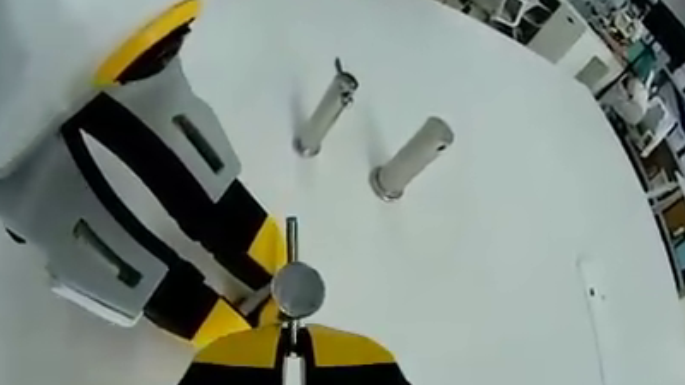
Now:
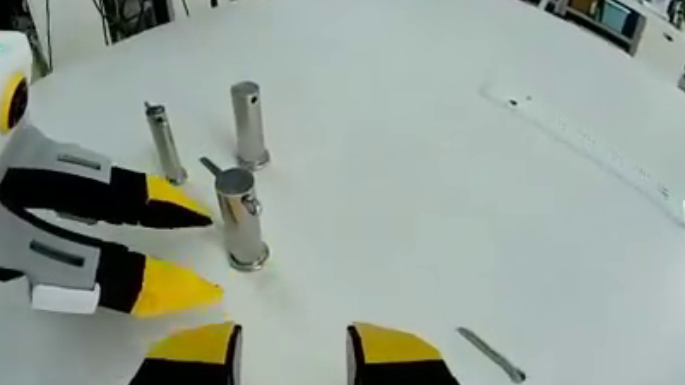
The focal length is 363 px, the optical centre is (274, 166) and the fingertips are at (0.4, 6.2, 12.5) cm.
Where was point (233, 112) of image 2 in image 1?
[410, 139]
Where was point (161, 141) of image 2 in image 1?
[332, 117]
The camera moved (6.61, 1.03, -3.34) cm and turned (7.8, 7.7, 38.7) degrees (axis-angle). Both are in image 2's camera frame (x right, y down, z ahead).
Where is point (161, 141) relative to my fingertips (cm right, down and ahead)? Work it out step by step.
Match in image 1: (332, 117)
Lens distortion: small
With the camera's turn undone = (332, 117) rotated by (-7.8, -7.7, -38.7) degrees = (259, 154)
Shift in x = 259 - 161 = 98 px
Pixels from centre = 259 - 274 = -15 px
Depth = (focal length * move right - pixels from centre * move ahead) / shift = (363 * 6.61 - (-15) * (-3.34)) / 98 = (2399.43 - 50.1) / 98 = 2349.33 / 98 = 24.0 cm
Right of the camera ≈ -7.7 cm
Down from the camera ≈ -1.8 cm
Offset = (right, down, depth) - fingertips = (-7.7, -1.8, 24.0) - (0.4, 6.2, 12.5) = (-8.1, -8.0, 11.5) cm
Would closing now pinch that exact spot? no
